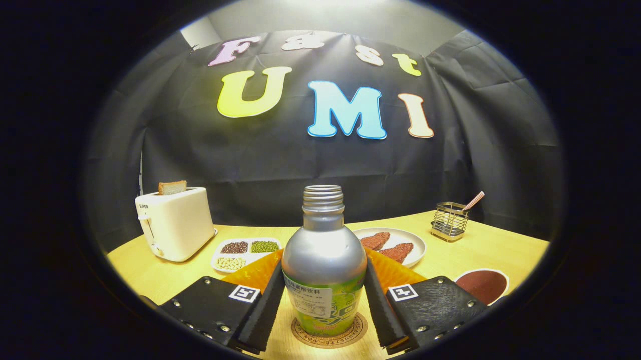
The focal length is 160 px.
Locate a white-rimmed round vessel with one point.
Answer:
(483, 285)

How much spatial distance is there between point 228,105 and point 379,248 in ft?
2.380

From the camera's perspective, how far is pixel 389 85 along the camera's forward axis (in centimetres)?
61.1

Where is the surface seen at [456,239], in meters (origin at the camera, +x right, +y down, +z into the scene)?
(0.339, 0.158, 0.299)

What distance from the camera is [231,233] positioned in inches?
16.36

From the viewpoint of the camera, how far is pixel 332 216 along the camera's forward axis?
104mm

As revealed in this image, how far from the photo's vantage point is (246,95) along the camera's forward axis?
0.484 metres

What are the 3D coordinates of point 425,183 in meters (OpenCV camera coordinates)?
(0.461, -0.017, 0.654)

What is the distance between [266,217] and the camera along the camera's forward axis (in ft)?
1.718

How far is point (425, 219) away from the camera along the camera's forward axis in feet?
1.638

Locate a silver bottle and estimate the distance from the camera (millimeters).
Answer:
[323, 259], 91 millimeters

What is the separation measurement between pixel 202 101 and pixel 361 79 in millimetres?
705

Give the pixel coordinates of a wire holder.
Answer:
(449, 219)

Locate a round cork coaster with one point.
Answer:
(350, 332)

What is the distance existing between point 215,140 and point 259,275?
578 mm

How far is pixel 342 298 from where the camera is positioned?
90 millimetres

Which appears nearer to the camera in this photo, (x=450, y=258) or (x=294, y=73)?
(x=450, y=258)

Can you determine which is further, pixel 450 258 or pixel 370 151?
pixel 370 151

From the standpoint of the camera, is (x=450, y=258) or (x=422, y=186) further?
(x=422, y=186)

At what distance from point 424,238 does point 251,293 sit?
431 mm

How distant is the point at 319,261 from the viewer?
9.0 cm
